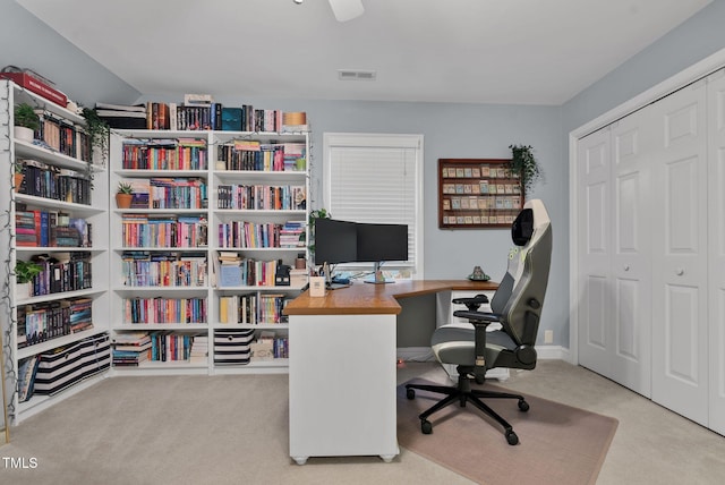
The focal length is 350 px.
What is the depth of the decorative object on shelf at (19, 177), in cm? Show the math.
Edge pixels: (19, 162), (18, 192)
Physical span ≈ 18.9 cm
Span in pixels = sqrt((19 - 18)^2 + (192 - 162)^2) = 30 px
Distance from the camera = focal length * physical span / span in pixels = 350 * 18.9 / 30 = 220.5 cm
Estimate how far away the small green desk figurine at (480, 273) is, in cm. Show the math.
Edge pixels: (467, 277), (490, 277)
Physical span ≈ 21.2 cm
Span in pixels = 490 - 467 = 23 px
Distance from the camera = focal length * physical span / span in pixels = 350 * 21.2 / 23 = 322.6 cm
